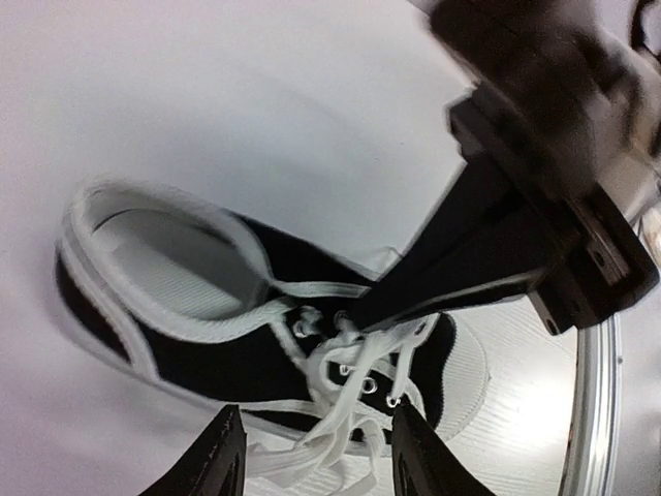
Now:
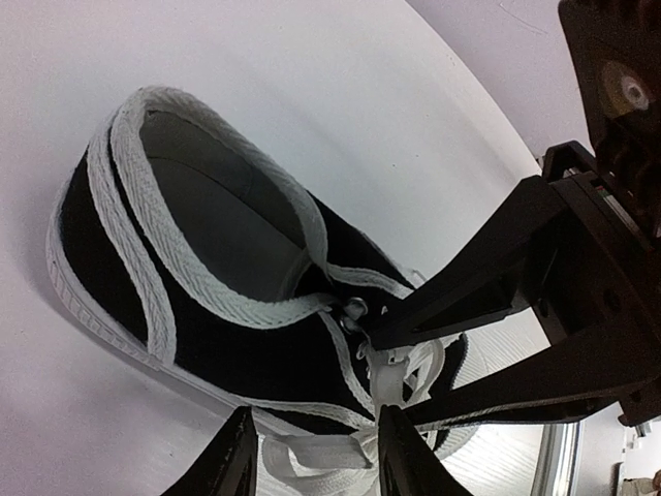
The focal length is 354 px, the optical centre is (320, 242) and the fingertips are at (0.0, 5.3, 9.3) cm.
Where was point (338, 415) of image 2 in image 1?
[309, 409]
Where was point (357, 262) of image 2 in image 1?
[302, 276]
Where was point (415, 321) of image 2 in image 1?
[375, 318]
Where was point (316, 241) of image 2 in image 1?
[259, 263]
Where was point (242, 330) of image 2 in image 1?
[201, 346]
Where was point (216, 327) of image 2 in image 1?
[180, 346]
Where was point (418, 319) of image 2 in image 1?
[377, 316]
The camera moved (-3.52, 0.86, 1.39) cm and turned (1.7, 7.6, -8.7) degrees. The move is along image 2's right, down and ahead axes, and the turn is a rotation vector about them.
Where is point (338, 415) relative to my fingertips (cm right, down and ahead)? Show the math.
In image 1: (309, 409)
Lens distortion: noticeable, but triangulation still works here
With the camera's turn undone = (309, 409) rotated by (-1.7, -7.6, 8.7) degrees = (234, 418)
Parallax in x = 234 − 338 = -104 px
Pixels from centre = 234 − 320 = -86 px
Depth = (focal length × move right − pixels from centre × move ahead) ÷ parallax = (354 × (-3.52) − (-86) × 1.39) ÷ (-104) = (-1246.08 − (-119.54)) ÷ (-104) = -1126.54 ÷ (-104) = 10.8 cm
Right of the camera ≈ 0.6 cm
Down from the camera ≈ 5.7 cm
From the fingertips = (right, down, depth) − fingertips = (0.6, 5.7, 10.8) − (0.0, 5.3, 9.3) = (0.6, 0.4, 1.5) cm
Would closing now pinch that exact spot? maybe
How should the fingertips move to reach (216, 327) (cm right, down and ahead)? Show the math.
In image 1: (180, 346)
Lens distortion: too large to triangulate
Estimated depth ≈ 9.2 cm
Right of the camera = (x − centre x) × depth ÷ focal length = (216 − 320) × 9.2 ÷ 354 = -2.7 cm
Down from the camera = (y − centre y) × depth ÷ focal length = (327 − 242) × 9.2 ÷ 354 = 2.2 cm
From the fingertips = (right, down, depth) − fingertips = (-2.7, 2.2, 9.2) − (0.0, 5.3, 9.3) = (-2.7, -3.1, -0.1) cm
Would closing now pinch that exact spot? no
